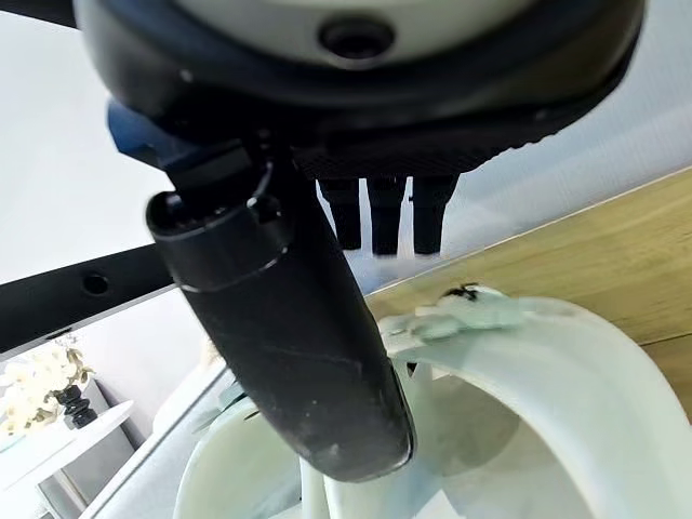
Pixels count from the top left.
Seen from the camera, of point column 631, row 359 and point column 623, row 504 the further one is point column 631, row 359.
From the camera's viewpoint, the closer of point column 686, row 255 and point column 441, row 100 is point column 441, row 100.
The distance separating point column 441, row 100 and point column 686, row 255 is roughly 154 mm.
